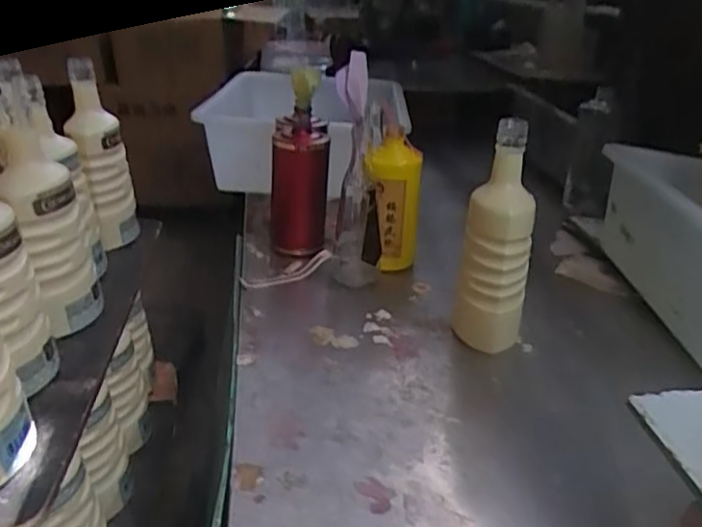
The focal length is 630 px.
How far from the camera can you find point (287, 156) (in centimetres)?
76.0

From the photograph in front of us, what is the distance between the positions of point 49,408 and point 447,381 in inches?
15.04

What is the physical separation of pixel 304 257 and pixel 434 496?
39.1 centimetres

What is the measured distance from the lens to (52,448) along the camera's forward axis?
527 millimetres

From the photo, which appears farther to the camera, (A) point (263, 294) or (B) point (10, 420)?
(A) point (263, 294)

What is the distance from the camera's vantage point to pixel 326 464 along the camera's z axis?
54.7 cm

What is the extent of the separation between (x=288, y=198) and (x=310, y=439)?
1.153 feet

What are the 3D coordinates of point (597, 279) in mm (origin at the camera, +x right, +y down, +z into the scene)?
(337, 22, 864)

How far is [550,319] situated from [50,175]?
0.573 m

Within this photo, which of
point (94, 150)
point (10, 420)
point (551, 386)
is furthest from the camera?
point (94, 150)

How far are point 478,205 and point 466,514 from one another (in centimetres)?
29.9

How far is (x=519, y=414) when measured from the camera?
0.606 m

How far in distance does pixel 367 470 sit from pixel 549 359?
0.274 metres

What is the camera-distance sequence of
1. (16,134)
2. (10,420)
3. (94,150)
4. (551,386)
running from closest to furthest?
(10,420) < (16,134) < (551,386) < (94,150)

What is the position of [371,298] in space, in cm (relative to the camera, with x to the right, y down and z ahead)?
(2.5, 4.3, 77.1)

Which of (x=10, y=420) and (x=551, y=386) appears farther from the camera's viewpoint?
(x=551, y=386)

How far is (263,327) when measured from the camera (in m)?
0.723

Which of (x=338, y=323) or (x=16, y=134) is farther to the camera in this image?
(x=338, y=323)

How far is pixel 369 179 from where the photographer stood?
72.5cm

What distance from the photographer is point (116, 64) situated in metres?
1.686

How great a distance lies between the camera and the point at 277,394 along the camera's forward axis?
2.029 ft

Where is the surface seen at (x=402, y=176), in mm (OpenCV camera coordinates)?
(62, -105, 763)

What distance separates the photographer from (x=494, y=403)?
627 mm
